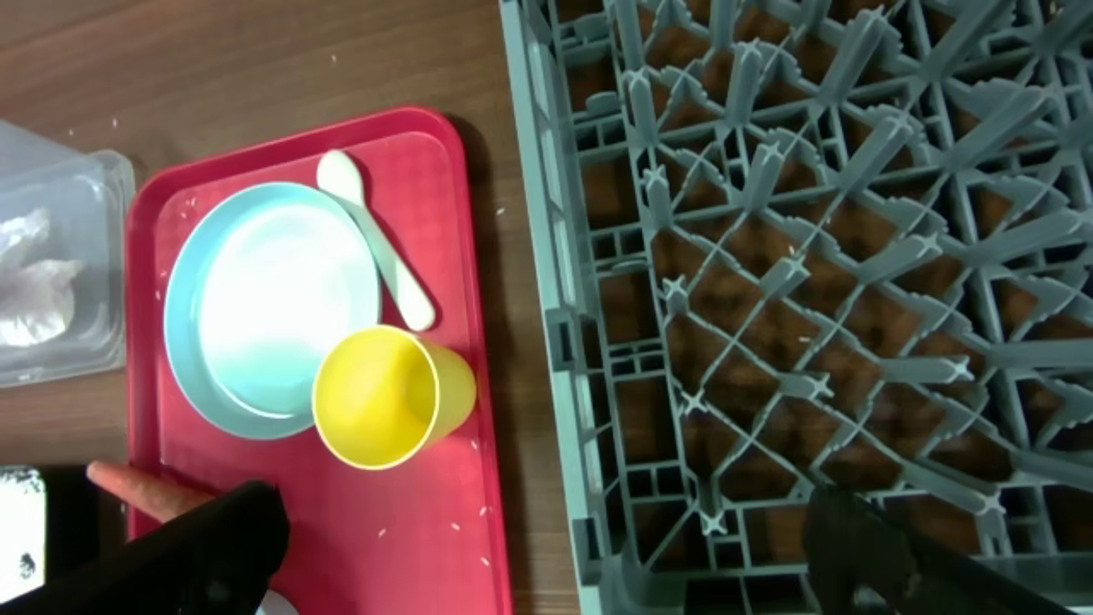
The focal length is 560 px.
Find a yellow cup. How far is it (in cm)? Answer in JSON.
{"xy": [393, 402], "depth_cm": 35.9}
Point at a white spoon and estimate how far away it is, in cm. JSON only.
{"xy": [339, 176], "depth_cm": 40.1}
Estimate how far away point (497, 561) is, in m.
0.344
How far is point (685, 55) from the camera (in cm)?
34.8
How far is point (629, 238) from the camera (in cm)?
34.5
